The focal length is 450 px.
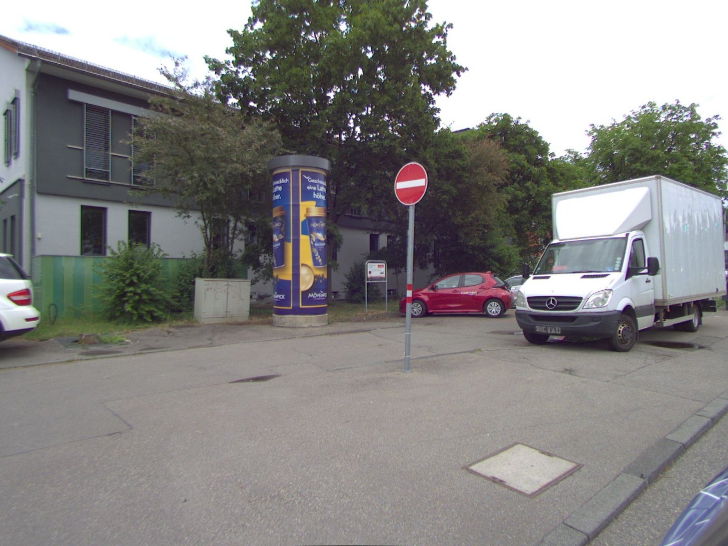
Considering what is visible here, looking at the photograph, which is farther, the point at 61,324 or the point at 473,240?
the point at 473,240

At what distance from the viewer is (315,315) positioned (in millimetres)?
11317

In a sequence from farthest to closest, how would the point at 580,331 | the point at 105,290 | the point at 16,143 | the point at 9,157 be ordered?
the point at 9,157
the point at 16,143
the point at 105,290
the point at 580,331

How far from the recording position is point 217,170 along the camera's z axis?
428 inches

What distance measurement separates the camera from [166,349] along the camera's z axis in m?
8.42

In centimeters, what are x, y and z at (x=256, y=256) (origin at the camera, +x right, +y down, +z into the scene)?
(-475, -68, 1974)

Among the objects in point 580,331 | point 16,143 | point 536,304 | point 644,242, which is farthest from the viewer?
point 16,143

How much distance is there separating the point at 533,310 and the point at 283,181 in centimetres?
649

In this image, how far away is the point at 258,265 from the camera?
1603 cm

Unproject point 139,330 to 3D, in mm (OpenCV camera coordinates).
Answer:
(-5289, 1290, 10474)

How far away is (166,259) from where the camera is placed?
46.1ft

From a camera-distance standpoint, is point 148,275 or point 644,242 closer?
point 644,242

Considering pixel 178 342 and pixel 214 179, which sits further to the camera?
pixel 214 179

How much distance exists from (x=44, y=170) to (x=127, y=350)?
9.03 metres

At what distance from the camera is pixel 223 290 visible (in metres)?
12.4

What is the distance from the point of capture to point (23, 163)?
13.6 m

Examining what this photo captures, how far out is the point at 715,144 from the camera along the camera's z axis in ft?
141

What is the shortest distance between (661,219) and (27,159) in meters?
17.2

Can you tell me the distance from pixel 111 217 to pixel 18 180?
2760 millimetres

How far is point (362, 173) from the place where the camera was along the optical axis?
15.5m

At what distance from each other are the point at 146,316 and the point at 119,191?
6.34m

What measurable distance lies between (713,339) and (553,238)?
153 inches

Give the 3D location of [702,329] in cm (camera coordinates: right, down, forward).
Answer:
(827, 133, 1130)
